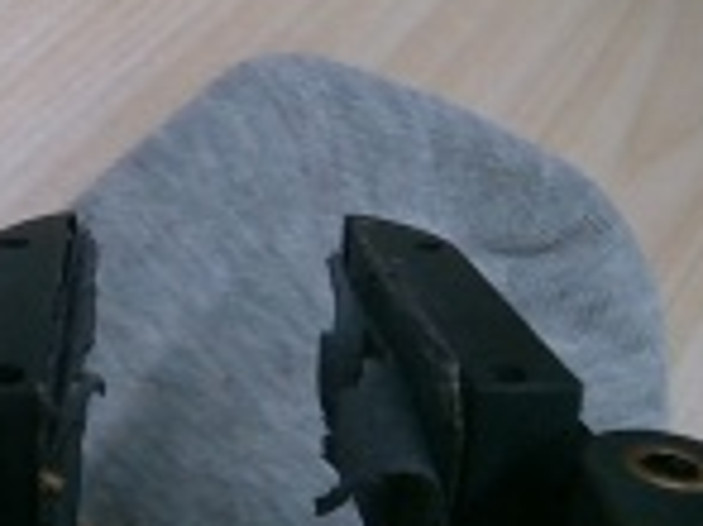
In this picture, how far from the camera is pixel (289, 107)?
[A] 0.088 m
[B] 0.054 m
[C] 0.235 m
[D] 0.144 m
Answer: [D]
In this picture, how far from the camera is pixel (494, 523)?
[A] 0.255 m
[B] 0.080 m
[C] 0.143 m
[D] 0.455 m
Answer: [B]
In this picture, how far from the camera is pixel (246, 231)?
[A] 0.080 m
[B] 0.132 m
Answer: [B]
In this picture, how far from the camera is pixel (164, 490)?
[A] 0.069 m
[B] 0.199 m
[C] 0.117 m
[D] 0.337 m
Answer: [C]
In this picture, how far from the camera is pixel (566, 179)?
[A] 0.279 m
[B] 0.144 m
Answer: [B]
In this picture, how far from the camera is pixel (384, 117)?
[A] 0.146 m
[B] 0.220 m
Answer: [A]
